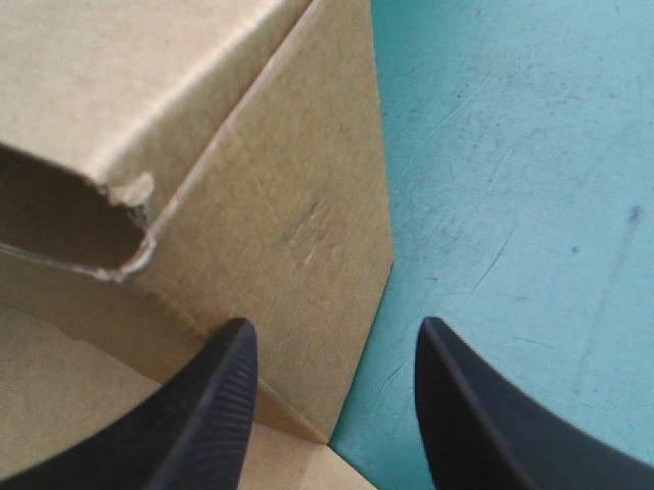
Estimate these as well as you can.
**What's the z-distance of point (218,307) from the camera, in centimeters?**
I'd estimate 11.4 cm.

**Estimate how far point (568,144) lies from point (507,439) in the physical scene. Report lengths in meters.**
They're about 0.260 m apart.

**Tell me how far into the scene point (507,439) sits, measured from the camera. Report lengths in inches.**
Looks like 2.8 in.

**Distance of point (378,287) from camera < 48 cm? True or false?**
true

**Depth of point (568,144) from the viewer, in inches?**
Around 11.5 in.

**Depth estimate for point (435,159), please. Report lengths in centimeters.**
That's 30.3 cm.

